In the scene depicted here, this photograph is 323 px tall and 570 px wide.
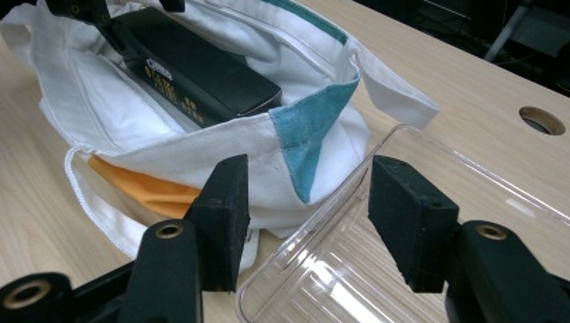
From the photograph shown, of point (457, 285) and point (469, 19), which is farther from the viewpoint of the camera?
point (469, 19)

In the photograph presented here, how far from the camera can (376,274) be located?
0.215m

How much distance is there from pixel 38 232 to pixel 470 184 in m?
0.348

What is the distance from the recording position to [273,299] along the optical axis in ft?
0.646

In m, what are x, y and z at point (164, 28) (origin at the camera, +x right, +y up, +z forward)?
(-0.114, 0.125, 0.286)

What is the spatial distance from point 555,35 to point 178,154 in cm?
166.7

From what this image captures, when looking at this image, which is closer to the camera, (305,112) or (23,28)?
(305,112)

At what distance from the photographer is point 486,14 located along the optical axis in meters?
1.715

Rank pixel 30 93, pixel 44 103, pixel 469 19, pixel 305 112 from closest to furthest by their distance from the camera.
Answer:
pixel 305 112
pixel 44 103
pixel 30 93
pixel 469 19

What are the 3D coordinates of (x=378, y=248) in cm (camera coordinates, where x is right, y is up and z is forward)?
(6.9, -6.5, 22.8)

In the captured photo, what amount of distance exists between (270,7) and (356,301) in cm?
25.3

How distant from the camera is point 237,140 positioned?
0.162 m

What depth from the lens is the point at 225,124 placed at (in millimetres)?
158

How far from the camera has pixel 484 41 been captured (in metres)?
1.782

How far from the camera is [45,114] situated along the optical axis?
22.8 centimetres

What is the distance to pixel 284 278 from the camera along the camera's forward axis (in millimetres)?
207

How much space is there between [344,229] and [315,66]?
0.135m

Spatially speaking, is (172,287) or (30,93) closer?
(172,287)

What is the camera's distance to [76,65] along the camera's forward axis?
26.7 centimetres

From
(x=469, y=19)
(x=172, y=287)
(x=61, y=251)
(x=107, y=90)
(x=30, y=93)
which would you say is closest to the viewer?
(x=172, y=287)

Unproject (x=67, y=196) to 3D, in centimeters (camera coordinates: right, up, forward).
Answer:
(-16.3, -2.6, 22.6)

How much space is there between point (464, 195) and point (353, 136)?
0.126 m

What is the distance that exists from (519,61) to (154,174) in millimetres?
2004
